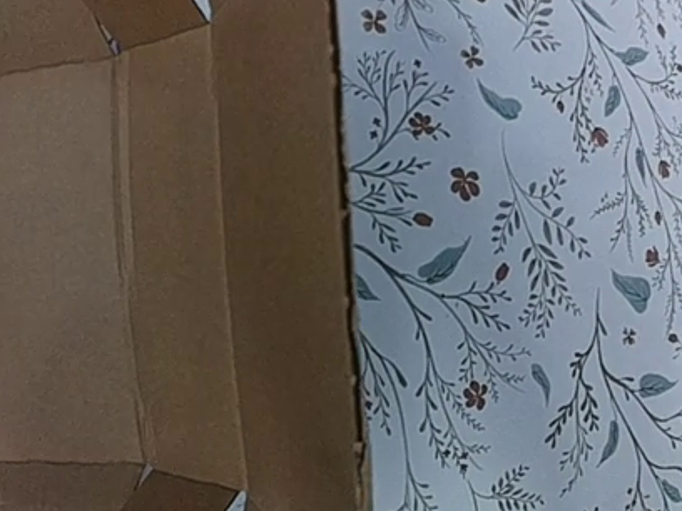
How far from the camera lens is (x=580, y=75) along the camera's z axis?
0.296m

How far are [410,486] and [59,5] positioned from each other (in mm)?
268

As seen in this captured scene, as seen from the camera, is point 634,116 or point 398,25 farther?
point 634,116

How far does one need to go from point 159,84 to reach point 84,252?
7.6cm

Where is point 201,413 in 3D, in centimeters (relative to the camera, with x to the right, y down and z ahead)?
(-5.6, 6.3, 21.8)

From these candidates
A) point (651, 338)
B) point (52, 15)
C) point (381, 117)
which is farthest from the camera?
point (651, 338)

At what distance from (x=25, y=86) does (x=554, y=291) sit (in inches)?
10.76

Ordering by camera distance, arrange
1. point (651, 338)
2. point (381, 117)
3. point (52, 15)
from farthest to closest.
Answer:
1. point (651, 338)
2. point (381, 117)
3. point (52, 15)

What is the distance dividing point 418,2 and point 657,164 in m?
0.173

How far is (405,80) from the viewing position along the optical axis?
0.889 ft

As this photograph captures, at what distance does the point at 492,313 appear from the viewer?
0.275m

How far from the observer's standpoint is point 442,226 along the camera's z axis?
0.271 m

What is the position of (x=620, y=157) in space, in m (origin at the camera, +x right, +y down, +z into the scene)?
(0.162, -0.056, 0.299)

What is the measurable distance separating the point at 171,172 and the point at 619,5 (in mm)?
288

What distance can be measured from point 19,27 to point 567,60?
0.281m

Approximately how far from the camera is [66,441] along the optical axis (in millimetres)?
218

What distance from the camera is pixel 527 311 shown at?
28.0 cm

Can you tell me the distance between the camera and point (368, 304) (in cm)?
26.1

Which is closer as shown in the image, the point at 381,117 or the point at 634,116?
the point at 381,117

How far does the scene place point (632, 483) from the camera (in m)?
0.292

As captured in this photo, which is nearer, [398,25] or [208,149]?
[208,149]

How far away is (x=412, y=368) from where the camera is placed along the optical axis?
264 millimetres

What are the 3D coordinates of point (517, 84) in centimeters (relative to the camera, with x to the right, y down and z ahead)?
(9.4, -9.1, 28.6)
